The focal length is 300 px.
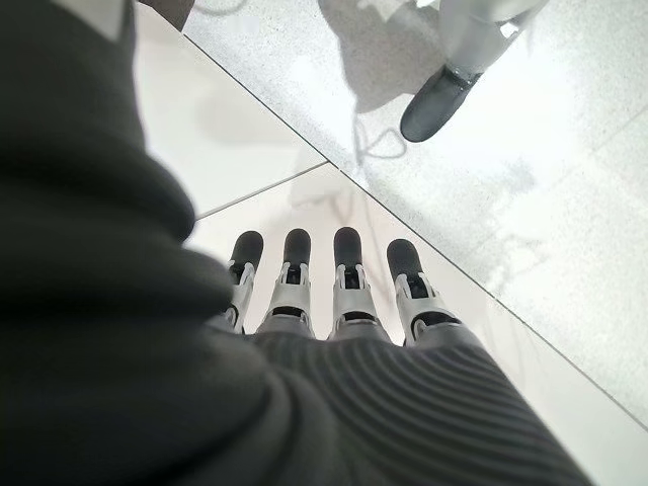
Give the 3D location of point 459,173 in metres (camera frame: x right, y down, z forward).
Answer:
(0.276, -0.127, 0.515)

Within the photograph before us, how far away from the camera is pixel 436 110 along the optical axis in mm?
468

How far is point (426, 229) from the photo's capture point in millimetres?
557

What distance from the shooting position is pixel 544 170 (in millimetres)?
477

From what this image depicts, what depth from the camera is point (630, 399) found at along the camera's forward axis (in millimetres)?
507

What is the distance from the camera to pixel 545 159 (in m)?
0.472

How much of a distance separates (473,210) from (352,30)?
0.357 m

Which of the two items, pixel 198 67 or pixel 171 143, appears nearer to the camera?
pixel 171 143

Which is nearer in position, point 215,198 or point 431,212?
point 215,198

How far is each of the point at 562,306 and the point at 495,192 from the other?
0.228 m

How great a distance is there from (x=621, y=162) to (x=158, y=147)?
63.2 cm

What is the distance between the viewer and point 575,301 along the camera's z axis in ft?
1.657

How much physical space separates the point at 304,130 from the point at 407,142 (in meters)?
0.186

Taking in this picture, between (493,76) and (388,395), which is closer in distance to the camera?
(388,395)

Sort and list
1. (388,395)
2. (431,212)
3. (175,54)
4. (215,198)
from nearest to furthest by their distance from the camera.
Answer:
(388,395) → (215,198) → (175,54) → (431,212)

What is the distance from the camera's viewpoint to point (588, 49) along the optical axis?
1.346ft

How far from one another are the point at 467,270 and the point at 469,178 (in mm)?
166

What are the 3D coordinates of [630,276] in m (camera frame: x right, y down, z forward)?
(0.537, 0.047, 0.473)

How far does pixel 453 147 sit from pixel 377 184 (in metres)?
0.136

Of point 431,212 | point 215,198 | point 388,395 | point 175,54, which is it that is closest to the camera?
point 388,395

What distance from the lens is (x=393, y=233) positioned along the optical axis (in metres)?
0.420

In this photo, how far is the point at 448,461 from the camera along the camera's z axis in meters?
0.051

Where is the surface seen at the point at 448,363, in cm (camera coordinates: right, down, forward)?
(3.4, 2.7, 6.9)
